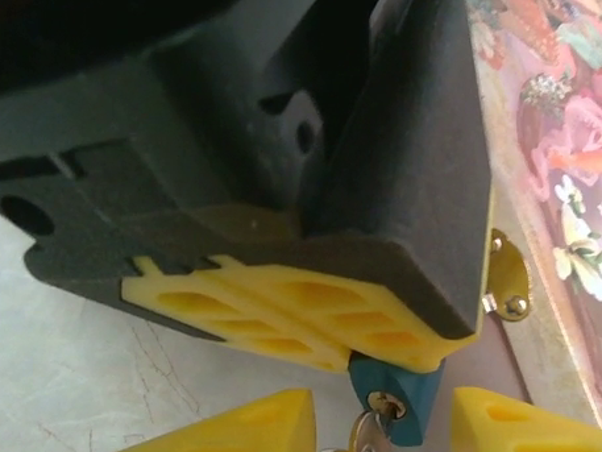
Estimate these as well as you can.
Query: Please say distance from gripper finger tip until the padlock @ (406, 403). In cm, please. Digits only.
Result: 0.5
